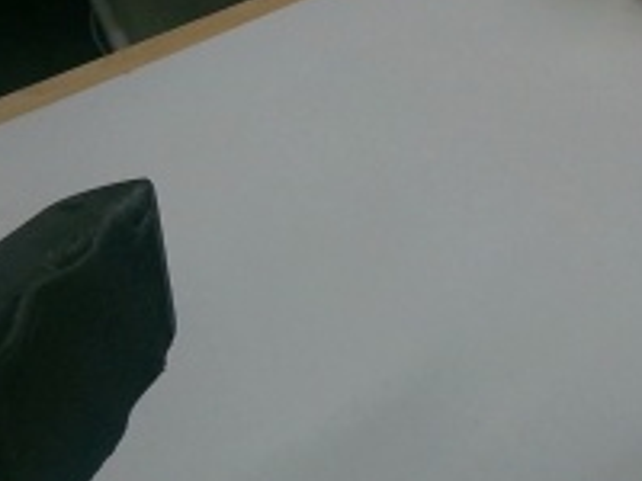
[request] What depth does the camera see point column 505, row 408 at?
[A] 13 inches
[B] 7 inches
[C] 24 inches
[D] 4 inches
[reply] [B]
[request] Give me the depth of point column 438, row 97.
[A] 8 inches
[B] 12 inches
[reply] [B]
[request] Estimate the camera's range to point column 502, row 453.
[A] 9 inches
[B] 6 inches
[C] 13 inches
[D] 18 inches
[reply] [B]
[request] How far does the camera sit from point column 88, row 24?
[A] 121 inches
[B] 65 inches
[C] 225 inches
[reply] [B]
[request] How far apart, point to point, are point column 438, row 97 and point column 197, row 81?
[A] 9 inches
[B] 4 inches
[C] 14 inches
[D] 6 inches
[reply] [D]
[request] Looking at this photo, what's the depth of point column 197, row 81?
[A] 56 inches
[B] 8 inches
[C] 15 inches
[D] 29 inches
[reply] [C]
[request] At what distance from the camera does point column 406, row 184 appear?
[A] 16 inches
[B] 10 inches
[C] 25 inches
[D] 7 inches
[reply] [B]
